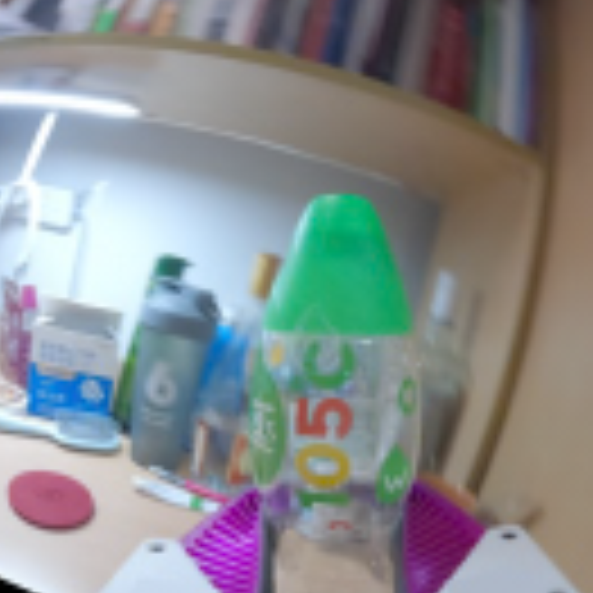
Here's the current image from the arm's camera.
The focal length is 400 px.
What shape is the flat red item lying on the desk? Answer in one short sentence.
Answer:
It is round, like a disc.
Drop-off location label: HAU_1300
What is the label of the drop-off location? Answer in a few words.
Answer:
HAU_1300
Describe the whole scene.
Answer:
A clear bottle with a green cap stands between the purple fingers of a gripper, above a light wooden desk. Behind it are more bottles, a white container with a blue label, some pens and a flat red item. A row of books sits on a shelf above, and a bright light shines at the upper left.
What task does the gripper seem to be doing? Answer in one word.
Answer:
Grasping
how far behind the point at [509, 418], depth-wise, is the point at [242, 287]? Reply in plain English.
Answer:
The distance from the camera to the point at [242, 287] exceeds that to the point at [509, 418] by 0.356m.
